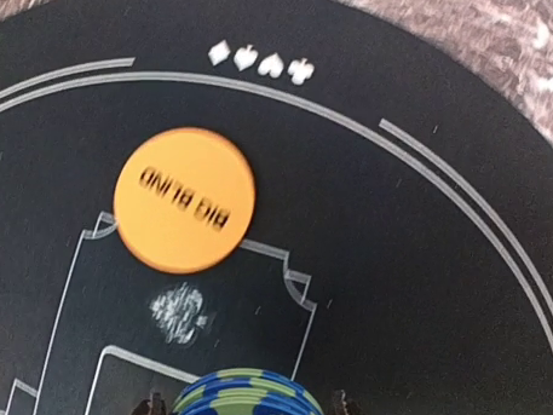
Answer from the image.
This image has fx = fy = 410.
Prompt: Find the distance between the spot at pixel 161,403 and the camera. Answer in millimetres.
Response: Depth: 89 millimetres.

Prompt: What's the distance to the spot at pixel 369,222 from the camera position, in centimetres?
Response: Maybe 14.2 centimetres.

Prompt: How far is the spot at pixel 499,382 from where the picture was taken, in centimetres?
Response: I'd estimate 13.1 centimetres.

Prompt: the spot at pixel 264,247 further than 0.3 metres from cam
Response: no

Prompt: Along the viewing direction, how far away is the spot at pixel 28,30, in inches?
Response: 6.2 inches.

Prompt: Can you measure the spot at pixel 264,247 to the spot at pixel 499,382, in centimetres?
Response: Around 10.2 centimetres, point to point.

